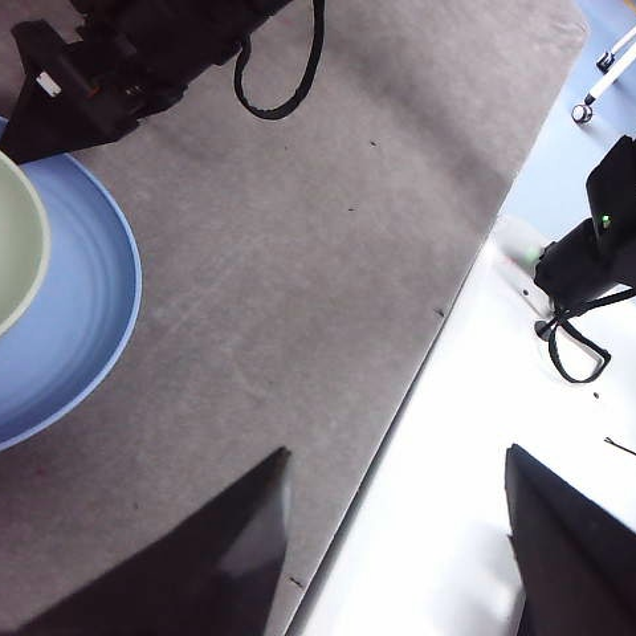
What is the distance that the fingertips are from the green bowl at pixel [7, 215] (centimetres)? 27.9 centimetres
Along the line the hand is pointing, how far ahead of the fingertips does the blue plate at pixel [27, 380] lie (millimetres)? 166 millimetres
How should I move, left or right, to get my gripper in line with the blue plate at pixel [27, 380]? left
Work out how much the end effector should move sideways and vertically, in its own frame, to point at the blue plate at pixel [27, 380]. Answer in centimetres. 18.7 centimetres to the left and 6.3 centimetres down
